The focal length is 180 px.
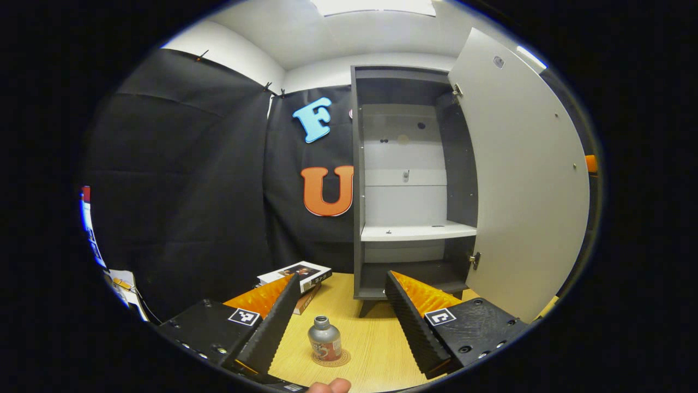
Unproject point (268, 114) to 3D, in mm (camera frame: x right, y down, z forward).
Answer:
(-542, -638, 970)

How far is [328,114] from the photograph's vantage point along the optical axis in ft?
3.143

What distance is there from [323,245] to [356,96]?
77.7cm

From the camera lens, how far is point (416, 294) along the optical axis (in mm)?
103

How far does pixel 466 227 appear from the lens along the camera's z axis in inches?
17.33

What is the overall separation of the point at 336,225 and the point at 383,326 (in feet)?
1.896

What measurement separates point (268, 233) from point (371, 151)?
77.0cm

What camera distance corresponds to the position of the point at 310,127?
37.94 inches

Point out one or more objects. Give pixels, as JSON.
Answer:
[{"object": "cabinet door", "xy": [523, 185]}, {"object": "round coaster", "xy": [344, 358]}, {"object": "wooden table", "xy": [376, 349]}]

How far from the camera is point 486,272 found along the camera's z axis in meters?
0.302

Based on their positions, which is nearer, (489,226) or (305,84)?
(489,226)

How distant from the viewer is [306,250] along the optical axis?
35.46 inches

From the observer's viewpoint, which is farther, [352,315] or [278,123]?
[278,123]

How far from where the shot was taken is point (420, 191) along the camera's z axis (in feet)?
2.160

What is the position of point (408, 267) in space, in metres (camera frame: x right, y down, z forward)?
(0.233, 0.301, 0.593)

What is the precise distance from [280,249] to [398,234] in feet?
2.591

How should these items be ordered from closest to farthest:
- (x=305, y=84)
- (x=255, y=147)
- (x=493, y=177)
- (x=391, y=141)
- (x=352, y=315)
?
(x=493, y=177)
(x=352, y=315)
(x=391, y=141)
(x=255, y=147)
(x=305, y=84)

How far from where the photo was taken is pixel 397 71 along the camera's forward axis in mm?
438
